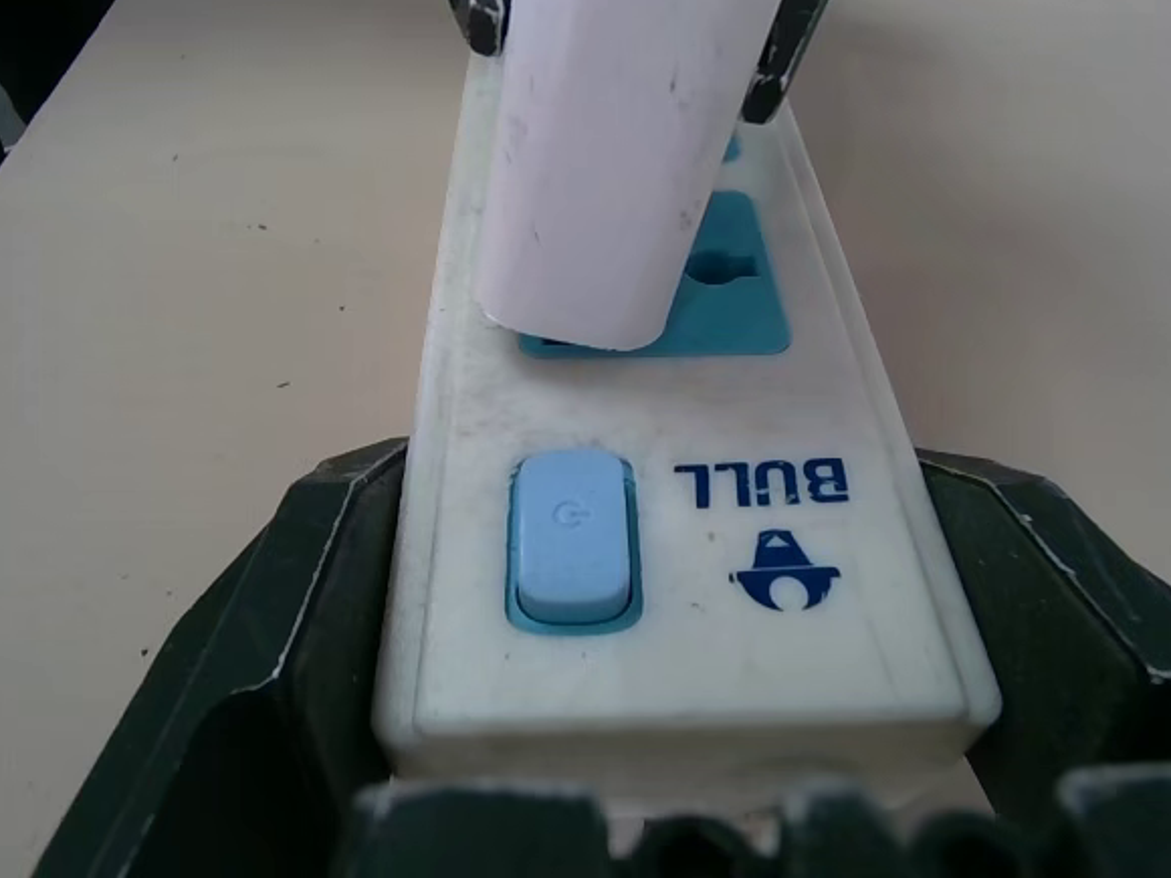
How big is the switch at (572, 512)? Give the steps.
True size: about 1.8 cm
Opposite edges: (572, 449), (572, 626)
Size in the image = 626 - 449 = 177 px
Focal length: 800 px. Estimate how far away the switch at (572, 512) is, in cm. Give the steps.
Depth = focal length * true size / size in the image = 800 * 1.8 / 177 = 8.1 cm
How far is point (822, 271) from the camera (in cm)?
10.6
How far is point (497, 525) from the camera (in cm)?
8.0
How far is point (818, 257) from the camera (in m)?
0.108
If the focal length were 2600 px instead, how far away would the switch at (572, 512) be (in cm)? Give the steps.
Depth = focal length * true size / size in the image = 2600 * 1.8 / 177 = 26.4 cm
